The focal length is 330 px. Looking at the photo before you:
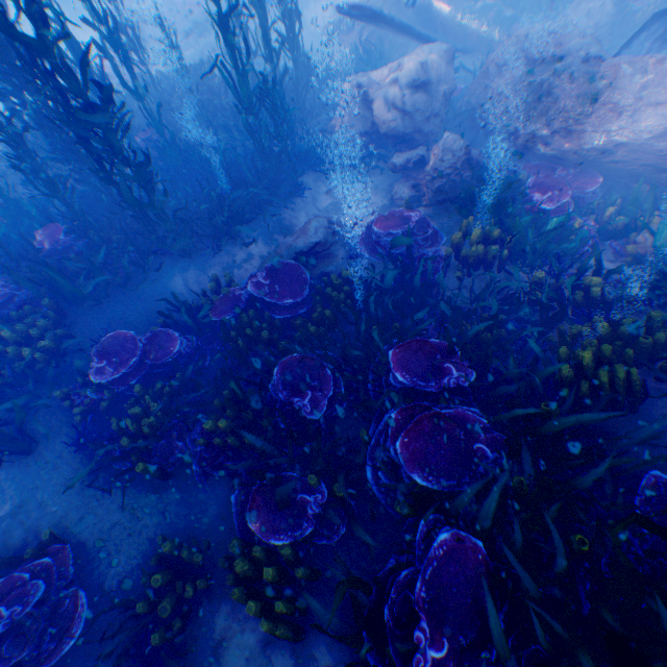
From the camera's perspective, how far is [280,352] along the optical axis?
5.84m

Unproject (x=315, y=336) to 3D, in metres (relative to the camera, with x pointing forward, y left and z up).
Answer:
(6.17, 0.34, -0.05)

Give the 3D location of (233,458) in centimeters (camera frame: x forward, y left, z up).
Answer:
(506, 151, -189)

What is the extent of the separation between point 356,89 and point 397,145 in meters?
1.80

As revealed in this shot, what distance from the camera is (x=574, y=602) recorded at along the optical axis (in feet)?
8.93

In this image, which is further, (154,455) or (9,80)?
(9,80)

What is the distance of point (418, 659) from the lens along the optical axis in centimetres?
251

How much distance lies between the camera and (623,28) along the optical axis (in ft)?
37.0

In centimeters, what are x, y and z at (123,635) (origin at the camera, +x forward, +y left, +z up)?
(386, 243, -350)

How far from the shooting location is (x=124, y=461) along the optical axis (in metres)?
5.46

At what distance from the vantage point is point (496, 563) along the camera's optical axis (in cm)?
309

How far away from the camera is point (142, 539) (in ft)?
15.7

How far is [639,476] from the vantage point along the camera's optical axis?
3.35 m

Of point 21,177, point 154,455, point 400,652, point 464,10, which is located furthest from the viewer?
point 464,10

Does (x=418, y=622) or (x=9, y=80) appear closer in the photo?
(x=418, y=622)

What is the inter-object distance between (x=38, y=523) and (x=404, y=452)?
18.9ft

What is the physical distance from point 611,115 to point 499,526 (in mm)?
8147

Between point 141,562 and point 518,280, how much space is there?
24.1ft

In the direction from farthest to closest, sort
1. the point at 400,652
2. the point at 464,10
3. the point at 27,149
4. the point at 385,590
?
the point at 464,10, the point at 27,149, the point at 385,590, the point at 400,652

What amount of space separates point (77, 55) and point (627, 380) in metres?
12.2

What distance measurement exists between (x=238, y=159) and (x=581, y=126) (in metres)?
8.10

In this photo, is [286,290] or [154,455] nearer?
[154,455]

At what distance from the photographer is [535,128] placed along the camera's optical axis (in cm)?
780
